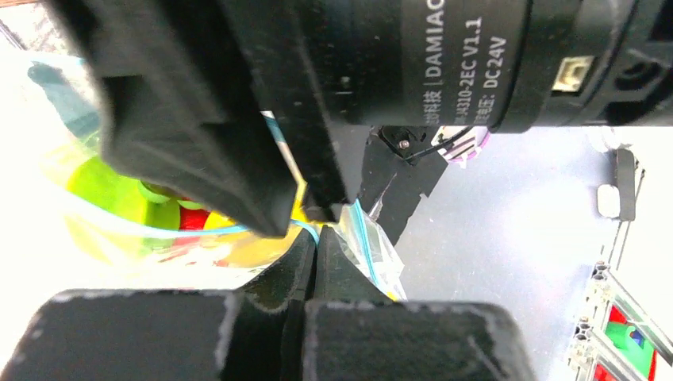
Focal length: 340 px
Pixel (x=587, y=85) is 0.34 metres above the table.
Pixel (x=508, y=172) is 0.00 metres above the table.
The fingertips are 0.23 metres off the table.
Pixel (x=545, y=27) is 0.34 metres above the table.
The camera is 0.37 metres above the table.
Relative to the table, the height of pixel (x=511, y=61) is 0.33 metres.
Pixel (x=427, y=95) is 0.32 metres above the table.
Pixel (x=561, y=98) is 0.33 metres above the table.
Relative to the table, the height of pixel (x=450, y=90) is 0.32 metres.
